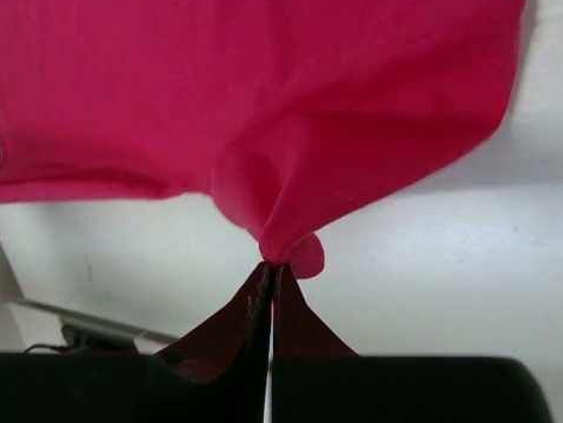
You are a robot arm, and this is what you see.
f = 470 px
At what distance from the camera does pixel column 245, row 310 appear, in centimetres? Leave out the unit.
10.1
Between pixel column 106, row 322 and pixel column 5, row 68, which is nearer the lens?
pixel column 5, row 68
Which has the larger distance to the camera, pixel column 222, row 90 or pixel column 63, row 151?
pixel column 63, row 151
